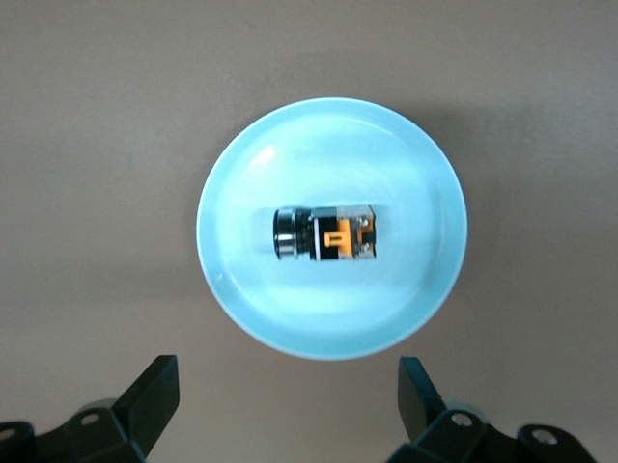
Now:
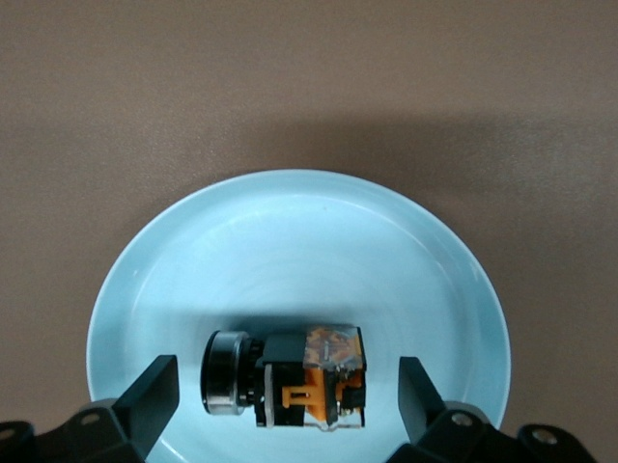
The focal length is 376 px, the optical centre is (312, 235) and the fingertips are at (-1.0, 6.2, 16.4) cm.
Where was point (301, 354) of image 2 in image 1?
[334, 213]
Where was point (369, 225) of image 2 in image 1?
[373, 136]
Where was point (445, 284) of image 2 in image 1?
[423, 172]
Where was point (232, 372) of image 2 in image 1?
[292, 229]
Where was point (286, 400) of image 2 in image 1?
[327, 242]
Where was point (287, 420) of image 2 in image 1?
[328, 255]
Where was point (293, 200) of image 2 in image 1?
[323, 121]
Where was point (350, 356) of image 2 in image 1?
[365, 213]
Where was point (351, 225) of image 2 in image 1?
[361, 136]
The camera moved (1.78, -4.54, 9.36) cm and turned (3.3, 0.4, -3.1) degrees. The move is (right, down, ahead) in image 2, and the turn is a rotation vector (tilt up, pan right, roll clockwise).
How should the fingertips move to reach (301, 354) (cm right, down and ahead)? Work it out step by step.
Same point in image 1: (334, 213)
Lens distortion: small
Corrected for the turn = (334, 213) rotated by (-3.3, -0.4, 3.1) degrees = (332, 236)
Parallax in y = 236 − 354 = -118 px
Pixels from centre = 236 − 235 = 1 px
Depth = (focal length × move down − pixels from centre × move ahead) / parallax = (376 × (-4.54) − 1 × 9.36) / (-118) = (-1707.04 − 9.36) / (-118) = -1716.4 / (-118) = 14.5 cm
Right of the camera = (x − centre x) × depth / focal length = (301 − 312) × 14.5 / 376 = -0.4 cm
Down from the camera = (y − centre y) × depth / focal length = (354 − 235) × 14.5 / 376 = 4.6 cm
From the fingertips = (right, down, depth) − fingertips = (-0.4, 4.6, 14.5) − (-1.0, 6.2, 16.4) = (0.6, -1.6, -1.9) cm
Between the fingers? maybe
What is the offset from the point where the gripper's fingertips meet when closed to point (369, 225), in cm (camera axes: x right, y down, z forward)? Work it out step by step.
Same point in image 1: (373, 136)
Lens distortion: small
Corrected for the turn = (373, 136) rotated by (-3.3, -0.4, 3.1) degrees = (374, 162)
Parallax in y = 162 − 225 = -63 px
Pixels from centre = 162 − 235 = -73 px
Depth = (focal length × move down − pixels from centre × move ahead) / parallax = (376 × (-4.54) − (-73) × 9.36) / (-63) = (-1707.04 − (-683.28)) / (-63) = -1023.76 / (-63) = 16.3 cm
Right of the camera = (x − centre x) × depth / focal length = (369 − 312) × 16.3 / 376 = 2.5 cm
Down from the camera = (y − centre y) × depth / focal length = (225 − 235) × 16.3 / 376 = -0.4 cm
From the fingertips = (right, down, depth) − fingertips = (2.5, -0.4, 16.3) − (-1.0, 6.2, 16.4) = (3.5, -6.6, -0.1) cm
Between the fingers? no
